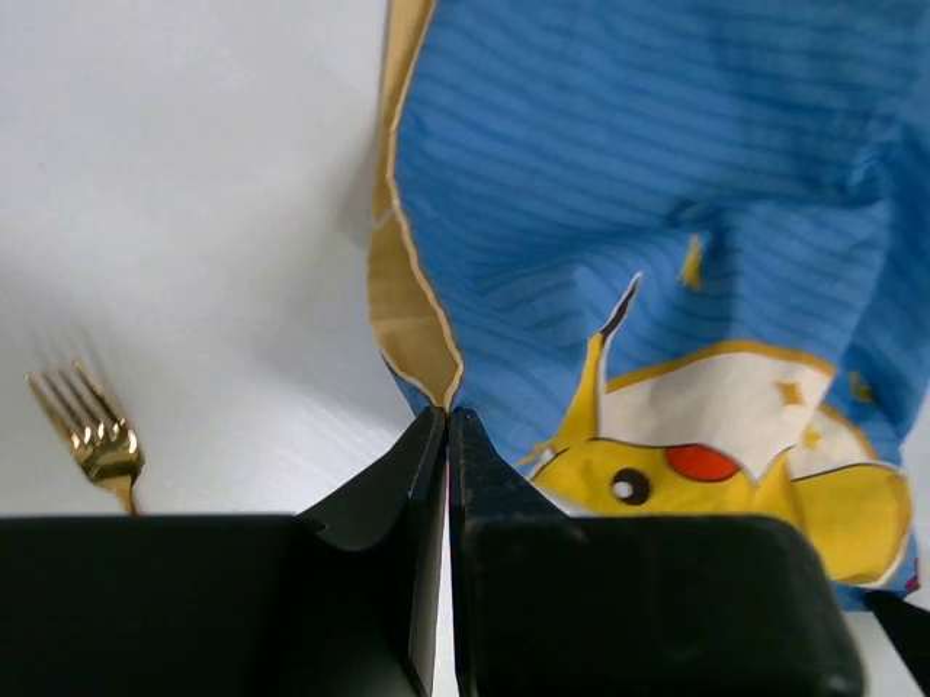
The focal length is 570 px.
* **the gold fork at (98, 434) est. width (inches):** 1.0
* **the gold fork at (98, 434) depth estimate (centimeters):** 23.7
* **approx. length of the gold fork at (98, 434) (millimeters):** 59
